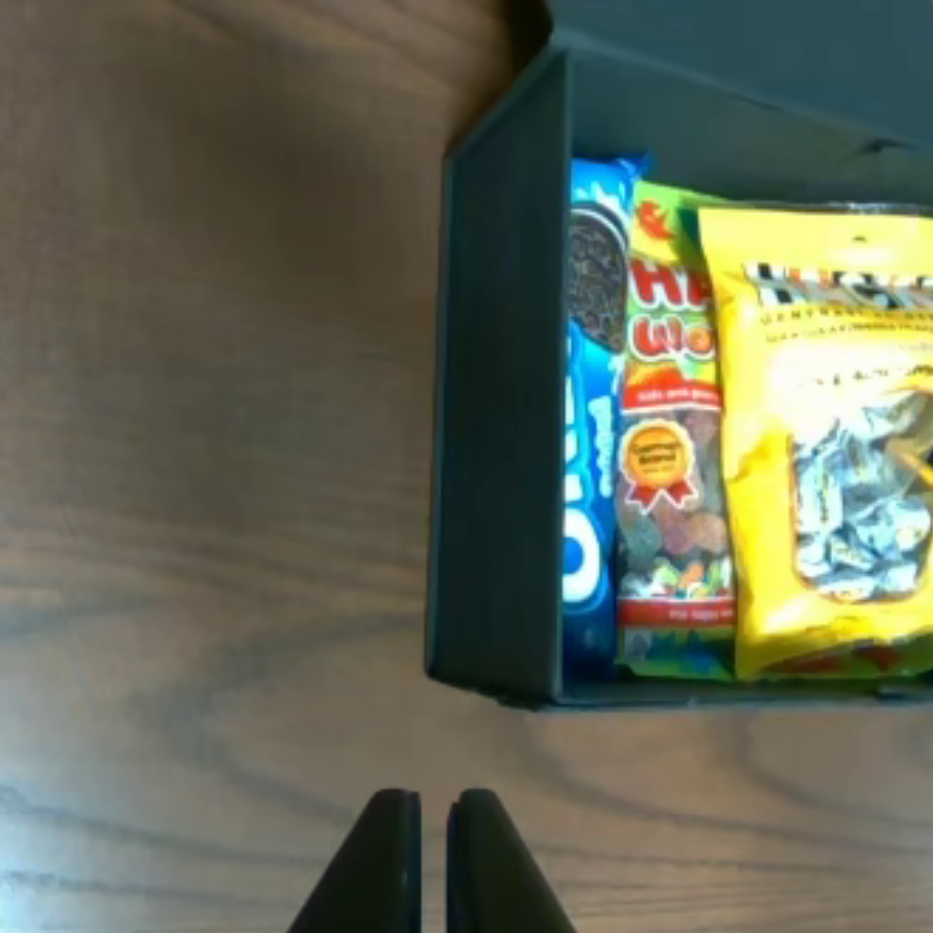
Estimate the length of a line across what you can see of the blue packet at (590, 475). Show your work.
Physical size ≈ 16.0 cm
Opposite edges: (581, 666), (605, 163)
Size in pixels = √((605 - 581)² + (666 - 163)²) = 504 px
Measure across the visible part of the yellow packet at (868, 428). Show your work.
Physical size ≈ 15.5 cm
Opposite edges: (849, 207), (887, 644)
Size in pixels = √((887 - 849)² + (644 - 207)²) = 439 px
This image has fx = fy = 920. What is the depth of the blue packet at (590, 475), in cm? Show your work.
Depth = focal length × physical size / size in pixels = 920 × 16.0 / 504 = 29.2 cm
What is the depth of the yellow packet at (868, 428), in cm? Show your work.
Depth = focal length × physical size / size in pixels = 920 × 15.5 / 439 = 32.5 cm
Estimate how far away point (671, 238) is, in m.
0.320
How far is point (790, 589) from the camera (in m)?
0.301
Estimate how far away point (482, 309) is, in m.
0.291
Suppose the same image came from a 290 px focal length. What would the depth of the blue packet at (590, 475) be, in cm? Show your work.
Depth = focal length × physical size / size in pixels = 290 × 16.0 / 504 = 9.2 cm
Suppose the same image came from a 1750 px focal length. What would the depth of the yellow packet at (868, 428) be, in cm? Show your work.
Depth = focal length × physical size / size in pixels = 1750 × 15.5 / 439 = 61.8 cm
